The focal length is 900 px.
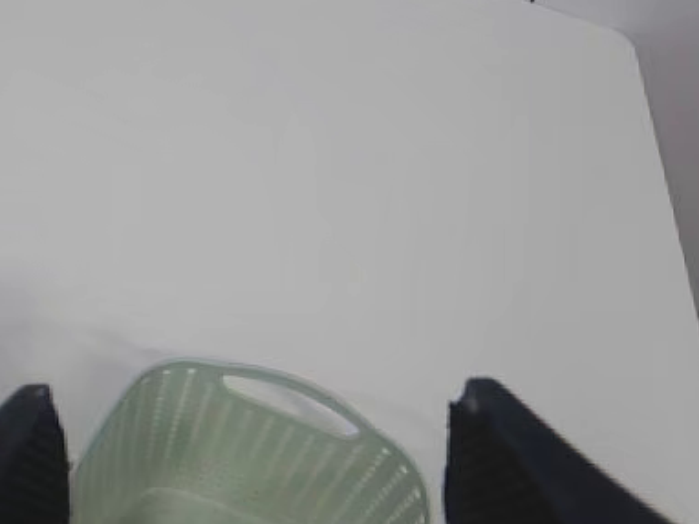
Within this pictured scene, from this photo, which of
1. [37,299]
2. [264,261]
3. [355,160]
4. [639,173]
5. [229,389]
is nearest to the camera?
[229,389]

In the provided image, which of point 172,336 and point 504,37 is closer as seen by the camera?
point 172,336

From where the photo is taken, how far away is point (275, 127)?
2.209 ft

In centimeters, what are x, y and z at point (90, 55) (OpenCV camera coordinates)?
(-19.6, -15.6, 65.9)

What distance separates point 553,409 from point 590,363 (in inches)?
2.10

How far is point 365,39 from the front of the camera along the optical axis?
0.782 m

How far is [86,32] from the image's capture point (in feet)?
2.215

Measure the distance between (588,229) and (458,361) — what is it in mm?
190

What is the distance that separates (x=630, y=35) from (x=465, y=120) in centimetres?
27.1

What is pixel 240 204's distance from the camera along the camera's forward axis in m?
0.612

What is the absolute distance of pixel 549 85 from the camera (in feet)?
2.697

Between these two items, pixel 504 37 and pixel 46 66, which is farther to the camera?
pixel 504 37

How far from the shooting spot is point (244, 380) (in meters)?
0.448

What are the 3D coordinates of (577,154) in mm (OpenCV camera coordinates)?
(188, -90, 766)

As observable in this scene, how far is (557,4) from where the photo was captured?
2.957 ft

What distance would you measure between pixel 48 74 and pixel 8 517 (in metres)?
0.596

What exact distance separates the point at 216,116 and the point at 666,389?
36.4 cm

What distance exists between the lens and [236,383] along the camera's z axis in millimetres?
437

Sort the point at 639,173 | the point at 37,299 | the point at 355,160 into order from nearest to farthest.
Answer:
the point at 37,299 < the point at 355,160 < the point at 639,173

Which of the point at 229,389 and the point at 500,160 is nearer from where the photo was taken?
the point at 229,389

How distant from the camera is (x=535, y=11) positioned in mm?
898

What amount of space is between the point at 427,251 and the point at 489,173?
0.114 meters

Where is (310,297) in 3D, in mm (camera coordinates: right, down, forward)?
(-25, 23, 580)
